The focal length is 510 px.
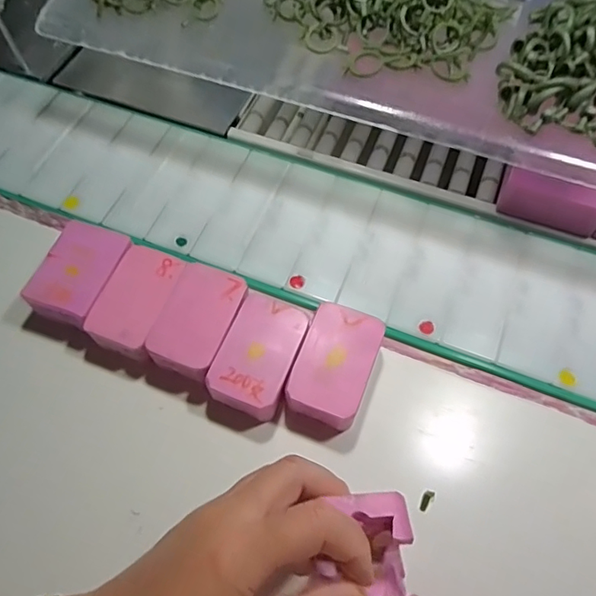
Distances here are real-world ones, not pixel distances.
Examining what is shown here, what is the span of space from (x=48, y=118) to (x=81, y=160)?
0.208ft

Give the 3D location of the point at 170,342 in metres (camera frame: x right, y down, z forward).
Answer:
(-0.081, 0.029, 0.321)

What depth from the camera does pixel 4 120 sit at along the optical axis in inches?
17.27

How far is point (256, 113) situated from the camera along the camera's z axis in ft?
1.507

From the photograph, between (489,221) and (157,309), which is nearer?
(157,309)

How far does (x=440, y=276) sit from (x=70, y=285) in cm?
25.7

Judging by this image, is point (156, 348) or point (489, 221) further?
point (489, 221)

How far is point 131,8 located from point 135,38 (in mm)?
25

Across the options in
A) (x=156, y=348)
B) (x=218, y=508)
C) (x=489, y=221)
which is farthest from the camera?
(x=489, y=221)

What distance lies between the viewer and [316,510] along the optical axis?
21.9 centimetres

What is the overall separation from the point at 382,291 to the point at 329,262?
0.044 m

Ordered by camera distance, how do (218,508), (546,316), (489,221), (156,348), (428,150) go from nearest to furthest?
(218,508) → (156,348) → (546,316) → (489,221) → (428,150)

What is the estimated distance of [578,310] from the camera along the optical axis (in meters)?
0.357

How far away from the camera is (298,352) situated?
320 millimetres

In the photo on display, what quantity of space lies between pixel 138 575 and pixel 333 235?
0.253 m

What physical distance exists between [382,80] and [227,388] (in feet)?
0.721

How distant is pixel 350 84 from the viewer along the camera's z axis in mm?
335

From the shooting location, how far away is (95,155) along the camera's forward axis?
419 millimetres

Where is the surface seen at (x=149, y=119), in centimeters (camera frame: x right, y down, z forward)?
(-13.0, -15.5, 44.5)

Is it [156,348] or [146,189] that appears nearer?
[156,348]

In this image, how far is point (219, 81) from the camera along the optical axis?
347mm

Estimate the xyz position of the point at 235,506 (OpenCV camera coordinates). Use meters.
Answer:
(-0.030, 0.100, 0.242)

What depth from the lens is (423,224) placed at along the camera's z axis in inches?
15.38
